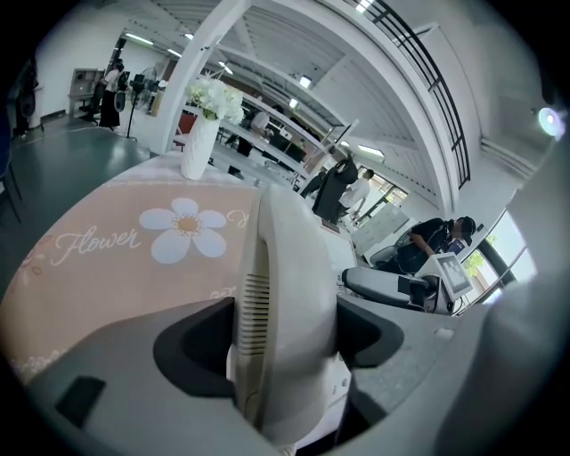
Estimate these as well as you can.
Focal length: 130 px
sensor-to-point (382, 190) distance (cm): 364.9
the white handset at (287, 267) depth (from camera) (cm): 7.9
depth to point (192, 249) (cm): 20.7
viewer distance to point (287, 204) (cm): 10.2
distance between the white handset at (287, 267) and point (192, 249) (cm): 20.6
Distance (point (361, 239), point (202, 282)) (cm): 381.8
